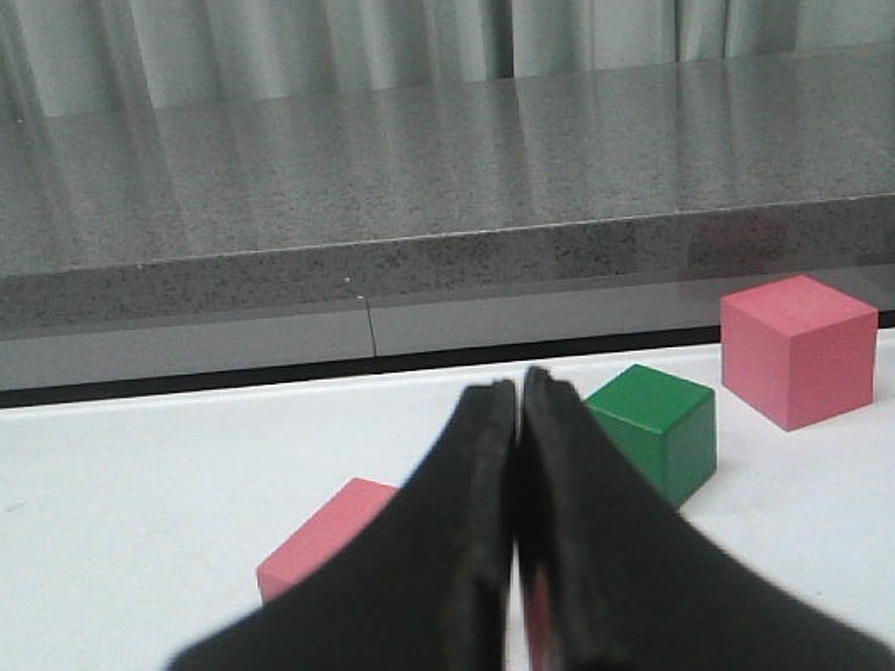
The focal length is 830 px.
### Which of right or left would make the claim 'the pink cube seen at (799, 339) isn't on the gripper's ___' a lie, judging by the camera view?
right

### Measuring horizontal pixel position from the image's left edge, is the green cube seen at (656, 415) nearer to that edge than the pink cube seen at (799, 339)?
yes

